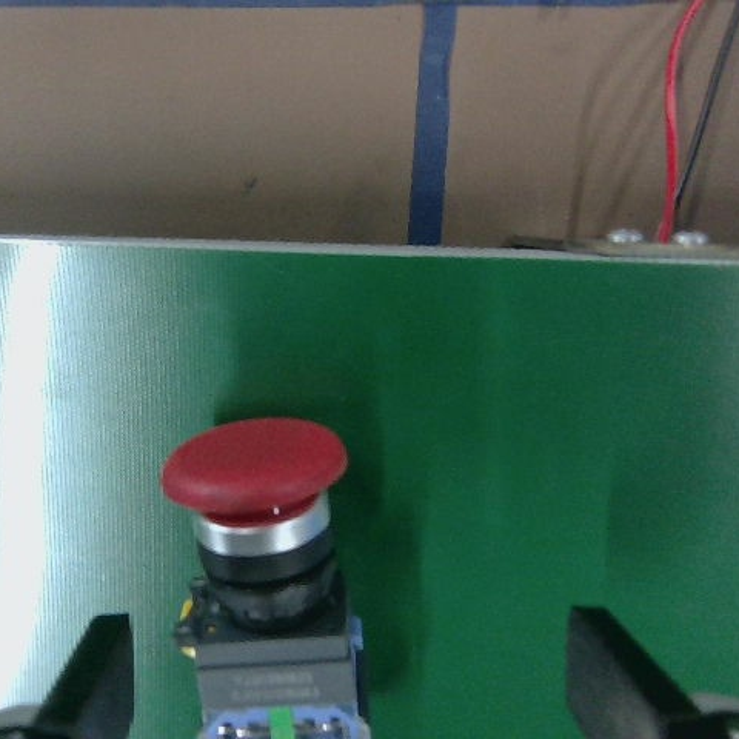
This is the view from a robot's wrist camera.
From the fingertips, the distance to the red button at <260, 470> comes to 0.045 m.
